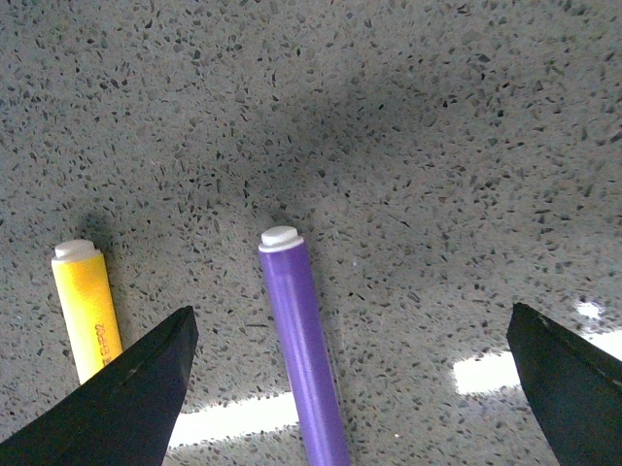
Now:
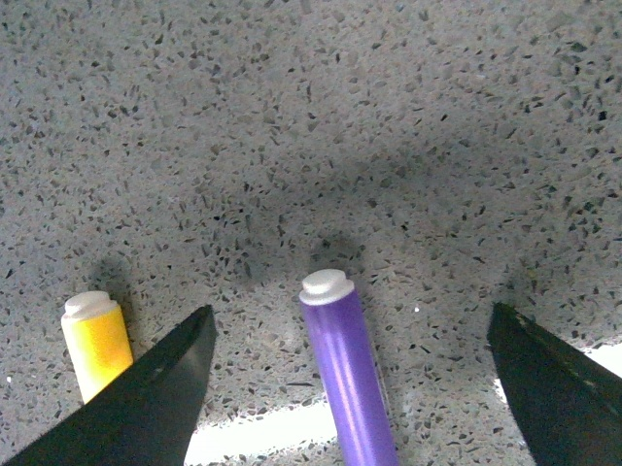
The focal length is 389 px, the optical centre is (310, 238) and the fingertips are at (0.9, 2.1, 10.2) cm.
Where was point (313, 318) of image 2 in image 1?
[269, 267]
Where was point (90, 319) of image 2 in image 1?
[76, 263]
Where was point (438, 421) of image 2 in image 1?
[369, 357]
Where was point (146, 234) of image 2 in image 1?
[129, 192]
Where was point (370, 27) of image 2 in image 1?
[326, 29]
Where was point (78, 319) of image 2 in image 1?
[65, 261]
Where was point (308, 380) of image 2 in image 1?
[264, 321]
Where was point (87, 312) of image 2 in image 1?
[74, 256]
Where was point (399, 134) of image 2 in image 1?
[345, 118]
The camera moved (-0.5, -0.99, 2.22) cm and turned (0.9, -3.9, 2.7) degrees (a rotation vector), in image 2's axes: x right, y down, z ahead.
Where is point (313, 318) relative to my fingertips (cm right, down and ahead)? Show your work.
Match in image 1: (269, 267)
Lens distortion: small
With the camera's turn undone = (269, 267) rotated by (-0.9, 3.9, -2.7) degrees = (297, 274)
Parallax in y = 274 - 318 = -44 px
Pixels from centre = 274 - 238 = 36 px
Depth = (focal length * move down - pixels from centre * move ahead) / parallax = (389 * (-0.99) - 36 * 2.22) / (-44) = (-385.11 - 79.92) / (-44) = -465.03 / (-44) = 10.6 cm
Right of the camera = (x - centre x) * depth / focal length = (313 - 310) * 10.6 / 389 = 0.1 cm
Down from the camera = (y - centre y) * depth / focal length = (318 - 238) * 10.6 / 389 = 2.2 cm
From the fingertips = (right, down, depth) - fingertips = (0.1, 2.2, 10.6) - (0.9, 2.1, 10.2) = (-0.8, 0.1, 0.4) cm
Between the fingers? yes
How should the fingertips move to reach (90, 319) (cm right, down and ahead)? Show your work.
Match in image 1: (76, 263)
Lens distortion: small
With the camera's turn undone = (76, 263) rotated by (-0.9, 3.9, -2.7) degrees = (112, 278)
Parallax in y = 278 - 319 = -41 px
Pixels from centre = 278 - 238 = 40 px
Depth = (focal length * move down - pixels from centre * move ahead) / parallax = (389 * (-0.99) - 40 * 2.22) / (-41) = (-385.11 - 88.8) / (-41) = -473.91 / (-41) = 11.6 cm
Right of the camera = (x - centre x) * depth / focal length = (90 - 310) * 11.6 / 389 = -6.6 cm
Down from the camera = (y - centre y) * depth / focal length = (319 - 238) * 11.6 / 389 = 2.4 cm
From the fingertips = (right, down, depth) - fingertips = (-6.6, 2.4, 11.6) - (0.9, 2.1, 10.2) = (-7.5, 0.3, 1.4) cm
Between the fingers? no
